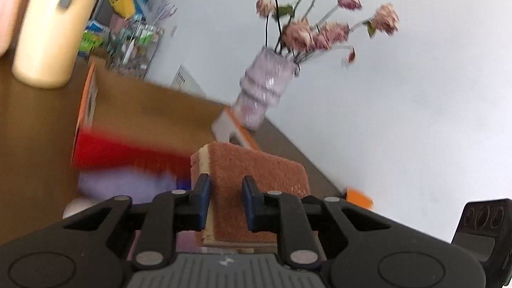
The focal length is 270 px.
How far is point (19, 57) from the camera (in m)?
0.41
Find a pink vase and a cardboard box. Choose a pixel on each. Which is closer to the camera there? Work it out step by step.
Pink vase: at (265, 79), depth: about 76.2 cm
Cardboard box: at (150, 127), depth: about 52.1 cm
Depths: 52.1 < 76.2
Answer: cardboard box
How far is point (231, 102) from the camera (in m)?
1.27
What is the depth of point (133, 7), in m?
2.37
